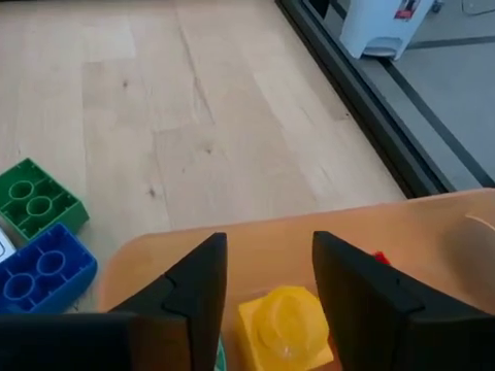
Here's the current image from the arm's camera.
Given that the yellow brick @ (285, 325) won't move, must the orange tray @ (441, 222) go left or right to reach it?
left

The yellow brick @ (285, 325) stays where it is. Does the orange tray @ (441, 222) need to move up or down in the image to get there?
down

